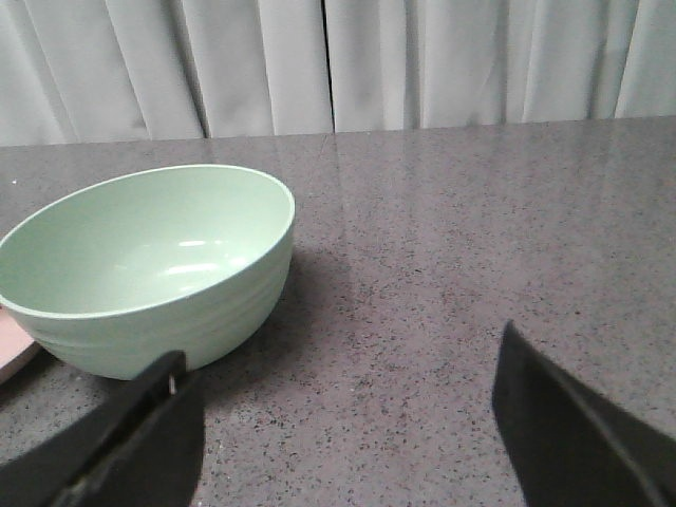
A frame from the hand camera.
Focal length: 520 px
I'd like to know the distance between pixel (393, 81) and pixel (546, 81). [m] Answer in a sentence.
distance from pixel (393, 81) to pixel (546, 81) is roughly 0.203 metres

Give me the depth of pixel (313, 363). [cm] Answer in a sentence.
Seen from the camera, pixel (313, 363) lies at a depth of 36.4 centimetres.

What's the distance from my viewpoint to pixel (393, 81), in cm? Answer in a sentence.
Pixel (393, 81) appears at a camera distance of 72.9 centimetres.

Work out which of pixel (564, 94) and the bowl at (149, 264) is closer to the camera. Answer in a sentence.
Between pixel (564, 94) and the bowl at (149, 264), the one that comes first in depth is the bowl at (149, 264).

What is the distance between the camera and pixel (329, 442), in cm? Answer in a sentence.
From where the picture was taken, pixel (329, 442) is about 30.8 centimetres away.

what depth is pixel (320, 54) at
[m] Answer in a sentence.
In this image, the depth of pixel (320, 54) is roughly 0.718 metres.

